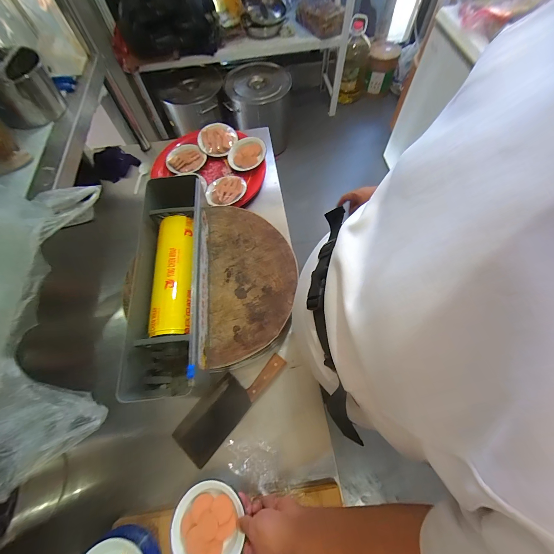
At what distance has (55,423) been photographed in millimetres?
343

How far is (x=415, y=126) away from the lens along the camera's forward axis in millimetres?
1609

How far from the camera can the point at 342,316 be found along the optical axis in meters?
0.282

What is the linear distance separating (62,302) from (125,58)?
1.426 meters

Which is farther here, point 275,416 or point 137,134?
point 137,134

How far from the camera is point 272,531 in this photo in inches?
15.66

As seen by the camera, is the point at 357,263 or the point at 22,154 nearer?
the point at 357,263

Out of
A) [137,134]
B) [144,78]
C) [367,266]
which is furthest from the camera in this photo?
[144,78]

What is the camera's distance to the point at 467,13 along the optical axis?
118.4 centimetres

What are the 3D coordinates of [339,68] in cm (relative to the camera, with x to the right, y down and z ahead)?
(53.1, -178.1, 221.1)

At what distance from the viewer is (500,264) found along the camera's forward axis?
0.496ft

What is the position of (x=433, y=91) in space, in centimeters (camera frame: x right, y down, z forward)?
(89.5, -106.1, 147.9)

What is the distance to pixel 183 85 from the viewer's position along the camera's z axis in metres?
1.736

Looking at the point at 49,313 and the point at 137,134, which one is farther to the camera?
the point at 137,134

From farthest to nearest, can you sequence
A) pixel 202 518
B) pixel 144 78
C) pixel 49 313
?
pixel 144 78
pixel 49 313
pixel 202 518

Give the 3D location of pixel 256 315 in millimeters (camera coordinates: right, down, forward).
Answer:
(-46, 87, 588)

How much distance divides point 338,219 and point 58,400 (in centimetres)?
47.2

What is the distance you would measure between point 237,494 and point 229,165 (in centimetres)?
89.7

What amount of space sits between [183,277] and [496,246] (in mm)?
499

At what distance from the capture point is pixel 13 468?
314 mm

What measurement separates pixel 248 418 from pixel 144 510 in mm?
273

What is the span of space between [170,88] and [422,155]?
211.7cm

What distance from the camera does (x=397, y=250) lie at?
0.235 meters
